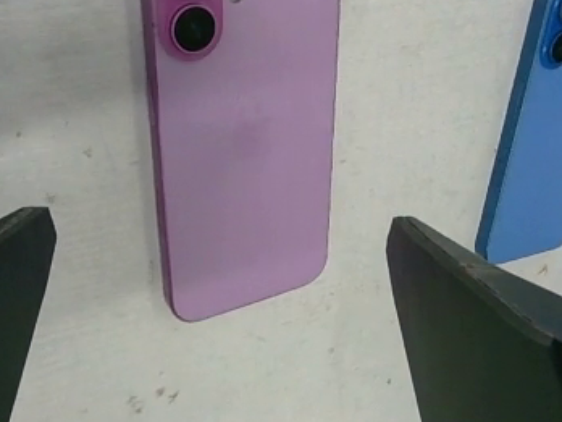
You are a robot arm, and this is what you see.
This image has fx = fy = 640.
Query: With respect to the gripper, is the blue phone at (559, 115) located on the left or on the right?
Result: right
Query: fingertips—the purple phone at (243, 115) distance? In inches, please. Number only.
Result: 3.4
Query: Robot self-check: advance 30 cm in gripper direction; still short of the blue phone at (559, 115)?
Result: No
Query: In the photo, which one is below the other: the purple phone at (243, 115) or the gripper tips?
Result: The gripper tips
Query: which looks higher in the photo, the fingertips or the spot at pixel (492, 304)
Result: The fingertips
